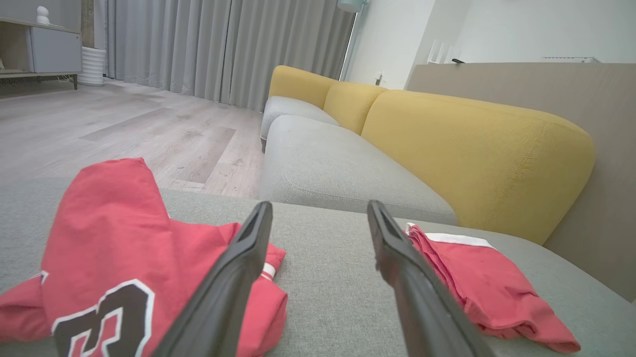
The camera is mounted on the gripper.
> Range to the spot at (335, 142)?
100.8 cm
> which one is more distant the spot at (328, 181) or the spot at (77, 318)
The spot at (328, 181)
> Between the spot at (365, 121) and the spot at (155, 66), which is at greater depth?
The spot at (155, 66)
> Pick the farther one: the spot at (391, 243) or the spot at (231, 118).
The spot at (231, 118)
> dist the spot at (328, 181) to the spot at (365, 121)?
117.7 cm
